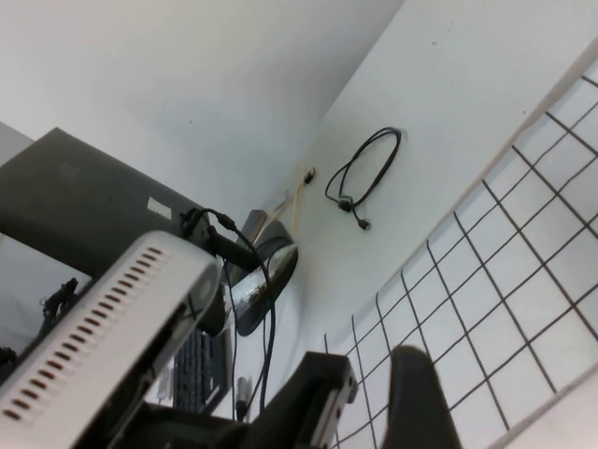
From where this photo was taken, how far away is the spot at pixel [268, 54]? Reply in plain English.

The depth is 102.0 cm.

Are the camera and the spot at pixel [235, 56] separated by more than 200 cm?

nope

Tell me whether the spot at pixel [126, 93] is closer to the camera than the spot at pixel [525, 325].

nope

